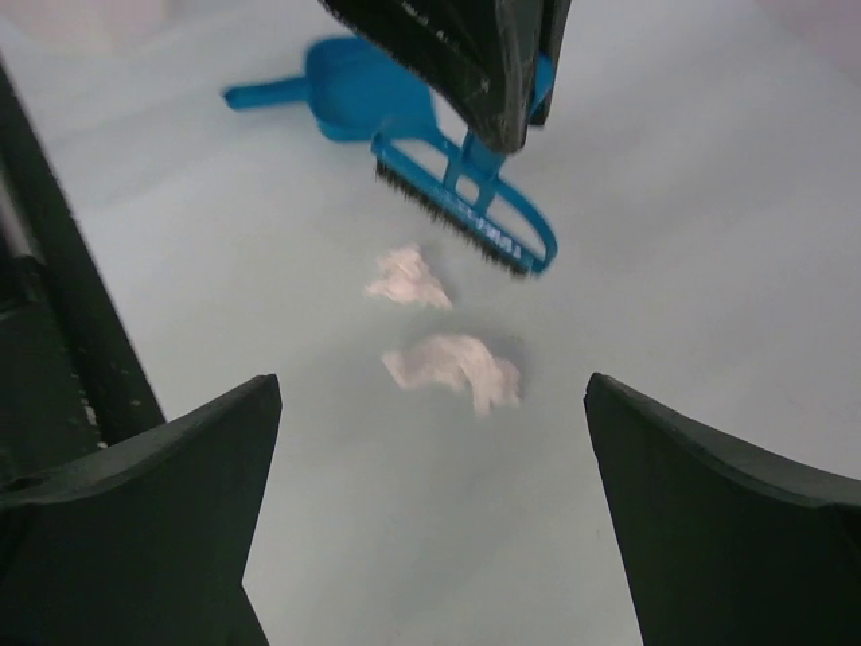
**Along the direction of approach, how far does the blue brush seen at (471, 160) lie ahead of the tips? Tell me briefly.**
Roughly 10.3 cm ahead of the tips.

**Please say if the blue brush seen at (471, 160) is on the left or right of the tool. Tell me briefly.**
Right, judging by the image.

**Distance, please: fingertips to the dustpan seen at (354, 88). Tell me briefly.**
Around 41.9 cm to the dustpan seen at (354, 88).

